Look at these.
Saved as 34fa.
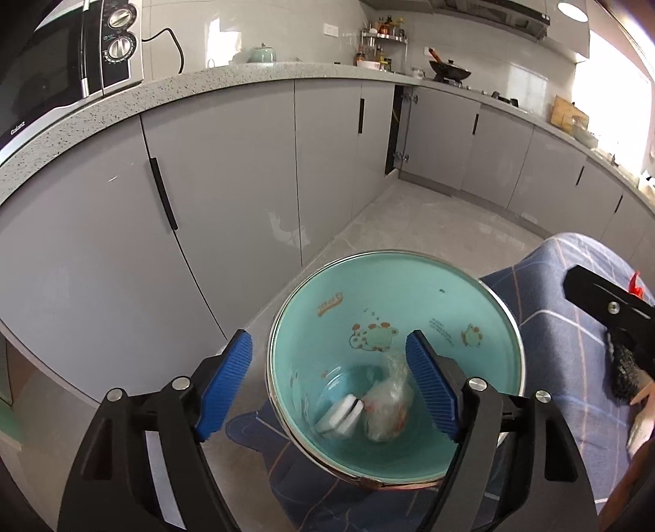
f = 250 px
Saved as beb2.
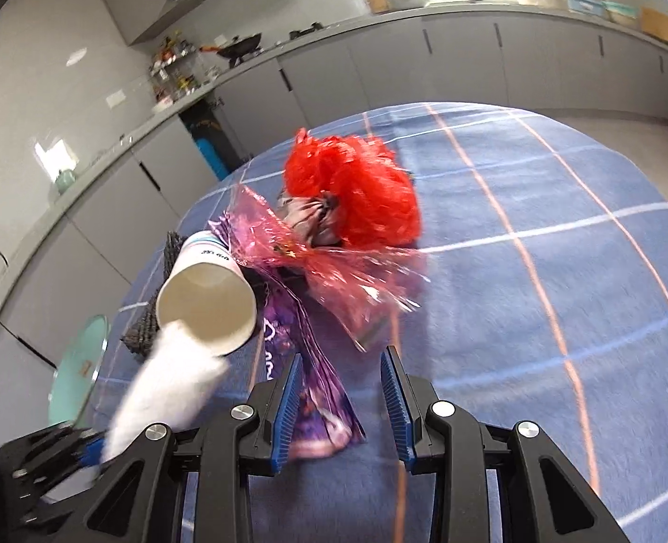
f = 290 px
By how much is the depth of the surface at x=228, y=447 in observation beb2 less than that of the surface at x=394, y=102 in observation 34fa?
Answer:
133.6 cm
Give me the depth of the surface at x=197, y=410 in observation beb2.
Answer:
12.0 cm
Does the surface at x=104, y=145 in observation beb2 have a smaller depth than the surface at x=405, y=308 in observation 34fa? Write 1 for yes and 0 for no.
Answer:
0
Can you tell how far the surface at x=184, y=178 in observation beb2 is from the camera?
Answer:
116.0 cm
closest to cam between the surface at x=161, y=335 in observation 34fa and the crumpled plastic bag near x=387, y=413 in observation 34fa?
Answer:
the crumpled plastic bag near x=387, y=413 in observation 34fa
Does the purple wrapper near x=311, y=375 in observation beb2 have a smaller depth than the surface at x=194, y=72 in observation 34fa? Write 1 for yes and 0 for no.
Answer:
1
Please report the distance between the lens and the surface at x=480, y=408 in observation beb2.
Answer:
11.1 cm
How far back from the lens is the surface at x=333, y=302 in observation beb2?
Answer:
14.2 cm
